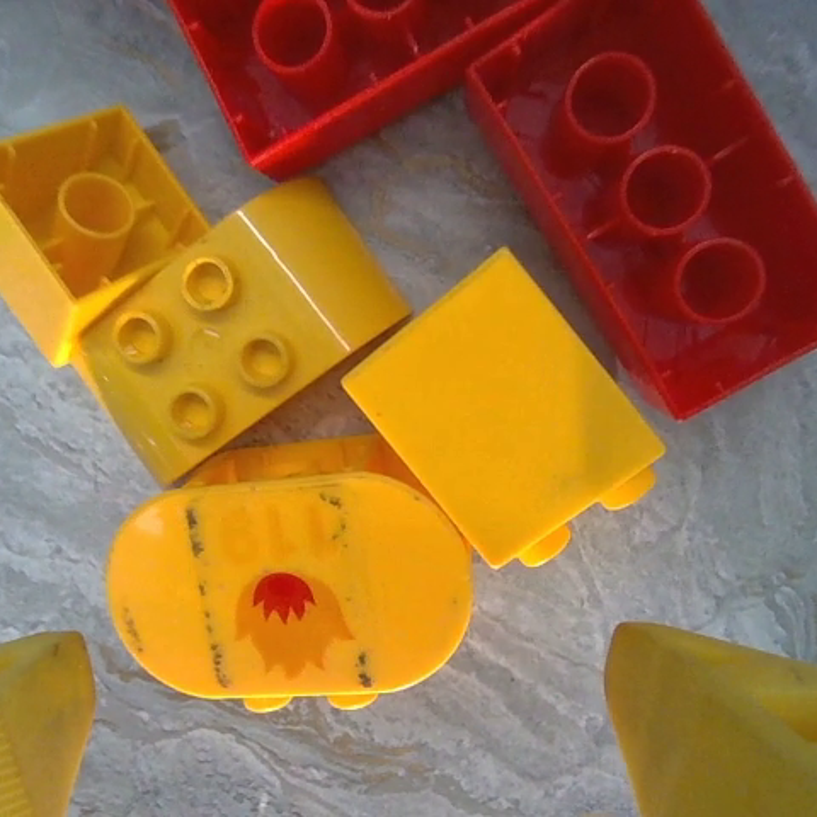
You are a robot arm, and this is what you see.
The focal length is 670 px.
<question>Does the right half of the photo contain more or less of the red lego seen at x=630, y=131 than the left half?</question>
<answer>more</answer>
<question>Annotating this image, I draw a line starting at the gripper and ending at the red lego seen at x=630, y=131. Does it head right or left?</question>
<answer>right</answer>
